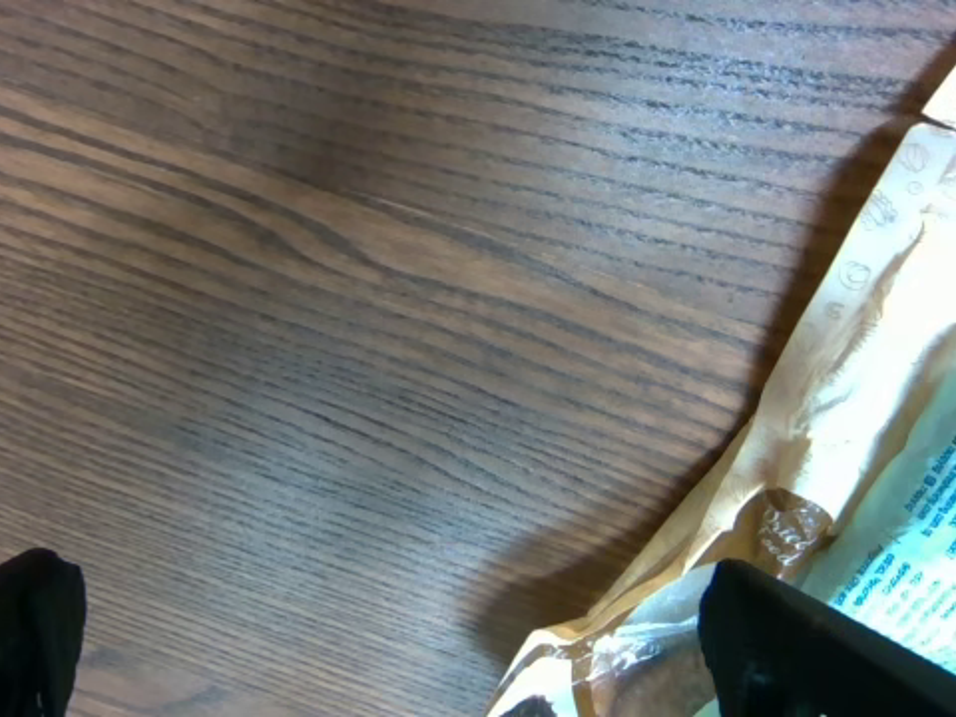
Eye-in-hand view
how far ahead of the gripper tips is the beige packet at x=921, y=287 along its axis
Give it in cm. 5.0 centimetres.
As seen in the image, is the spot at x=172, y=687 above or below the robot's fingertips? Below.
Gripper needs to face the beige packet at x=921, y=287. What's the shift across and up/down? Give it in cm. 10.7 centimetres to the right and 2.9 centimetres up.
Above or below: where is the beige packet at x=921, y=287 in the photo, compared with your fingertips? Above.
